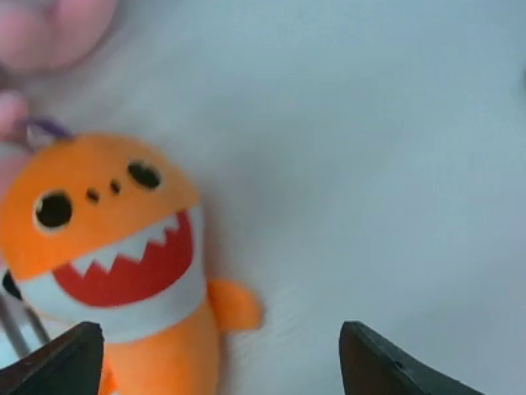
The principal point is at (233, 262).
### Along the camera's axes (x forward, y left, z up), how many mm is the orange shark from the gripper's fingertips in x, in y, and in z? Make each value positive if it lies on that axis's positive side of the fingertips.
(100, 59, 38)

